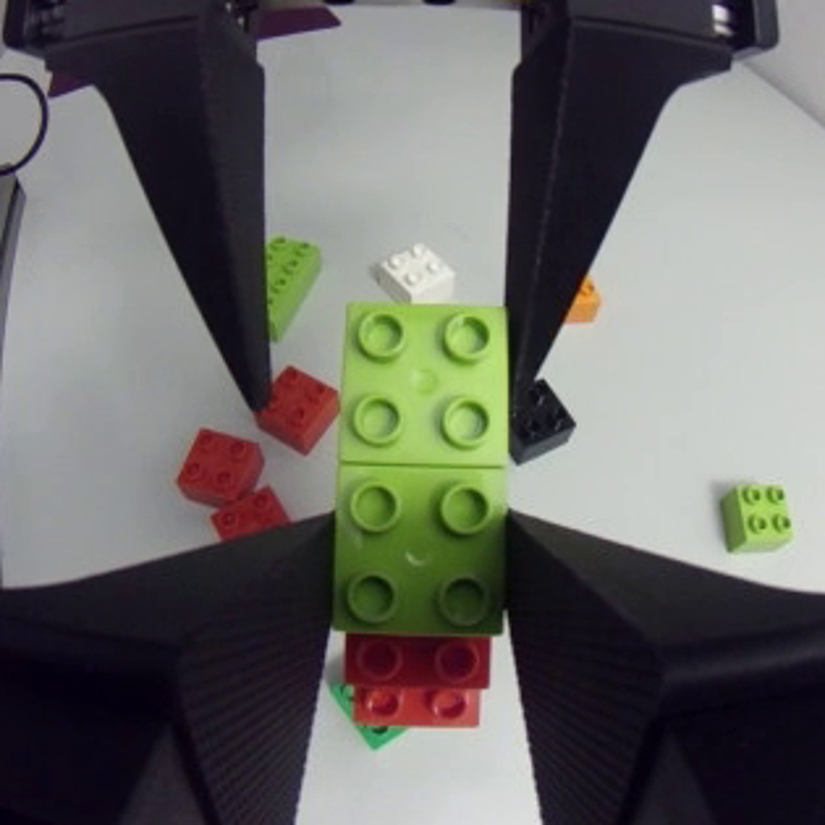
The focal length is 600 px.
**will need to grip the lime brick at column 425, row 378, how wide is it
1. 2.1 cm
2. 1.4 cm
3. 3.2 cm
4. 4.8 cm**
3

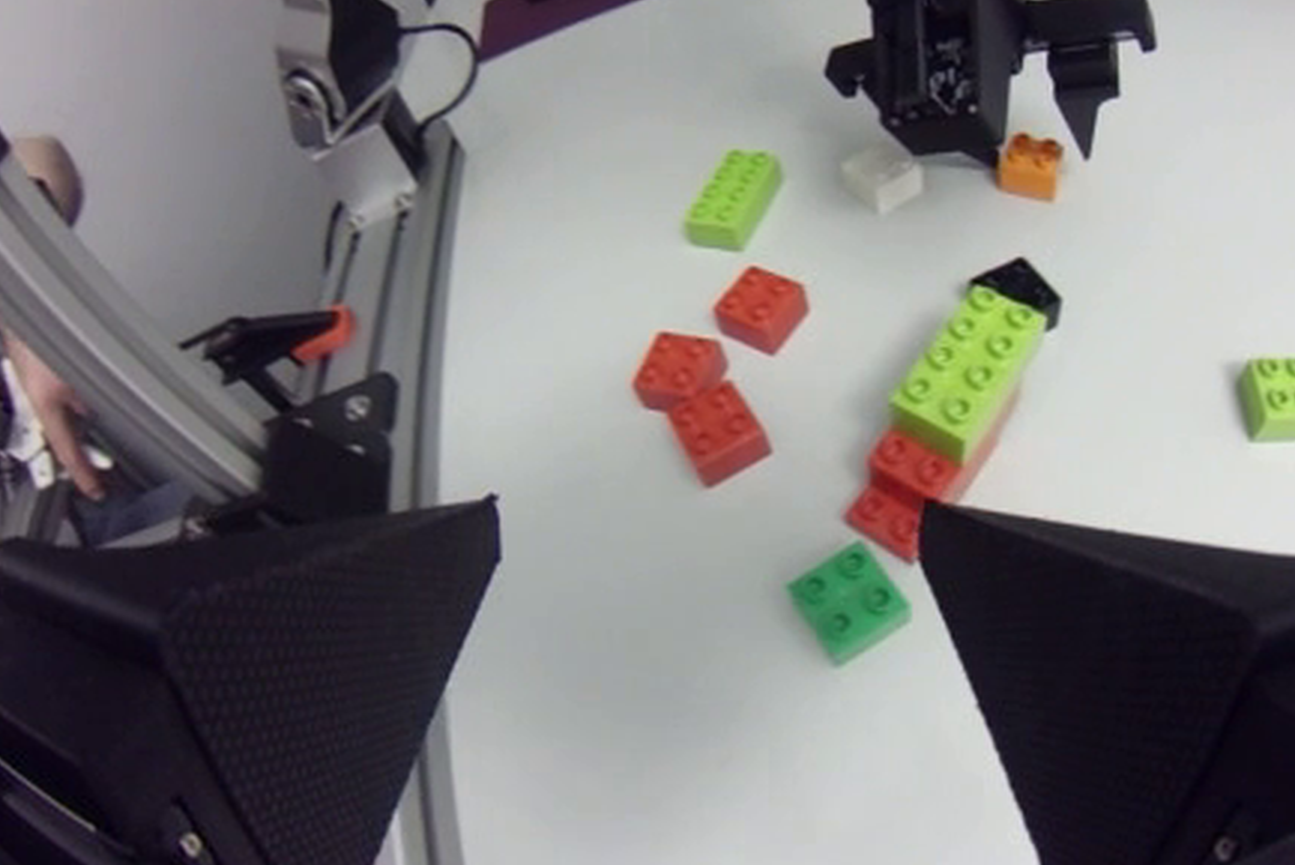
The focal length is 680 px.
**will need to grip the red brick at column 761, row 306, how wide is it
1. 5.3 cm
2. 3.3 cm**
2

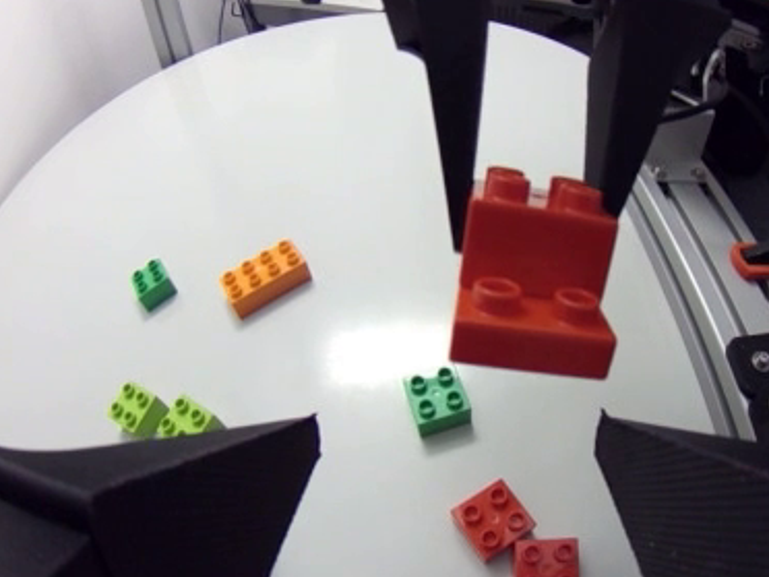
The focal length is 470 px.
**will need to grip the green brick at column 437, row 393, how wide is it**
3.0 cm

